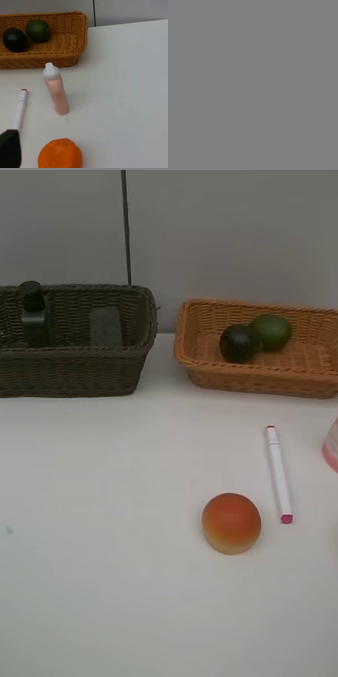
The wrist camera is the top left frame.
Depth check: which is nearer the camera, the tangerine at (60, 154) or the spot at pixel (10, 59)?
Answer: the tangerine at (60, 154)
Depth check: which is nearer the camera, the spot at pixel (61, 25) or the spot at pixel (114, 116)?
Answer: the spot at pixel (114, 116)
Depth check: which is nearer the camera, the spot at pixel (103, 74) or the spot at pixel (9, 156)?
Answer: the spot at pixel (9, 156)
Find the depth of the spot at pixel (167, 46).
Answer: 57.4 centimeters
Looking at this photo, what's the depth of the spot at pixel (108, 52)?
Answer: 58.3 centimeters
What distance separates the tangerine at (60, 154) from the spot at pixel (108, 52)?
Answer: 33.2 centimeters
